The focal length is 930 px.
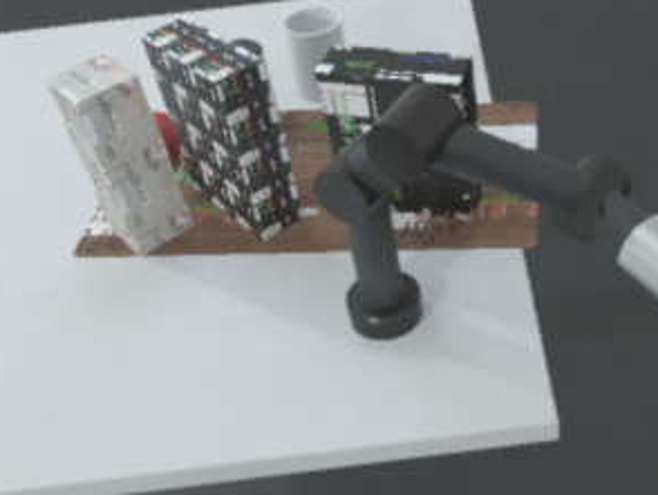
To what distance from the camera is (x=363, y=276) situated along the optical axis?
92.7 centimetres

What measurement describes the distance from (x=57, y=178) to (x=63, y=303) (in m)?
0.248

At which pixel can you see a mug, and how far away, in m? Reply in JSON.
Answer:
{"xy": [312, 45], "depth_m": 1.253}

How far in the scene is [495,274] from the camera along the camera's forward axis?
1.006 m

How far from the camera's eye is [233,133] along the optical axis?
1.011m

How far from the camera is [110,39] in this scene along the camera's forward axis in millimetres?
1547

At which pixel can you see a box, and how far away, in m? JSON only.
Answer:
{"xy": [121, 151], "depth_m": 1.050}

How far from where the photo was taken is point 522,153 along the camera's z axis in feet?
2.682

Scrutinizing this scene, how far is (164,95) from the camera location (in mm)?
1110

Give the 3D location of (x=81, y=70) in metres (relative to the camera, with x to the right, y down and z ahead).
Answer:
(-0.259, -0.189, 1.040)

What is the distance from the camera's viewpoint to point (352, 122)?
104.2 cm

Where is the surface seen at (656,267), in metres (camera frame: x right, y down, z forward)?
(0.291, 0.018, 0.796)

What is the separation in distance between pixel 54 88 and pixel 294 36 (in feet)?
1.149

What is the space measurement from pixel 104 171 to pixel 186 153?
13.5cm

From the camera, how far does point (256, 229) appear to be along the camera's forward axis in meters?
1.108
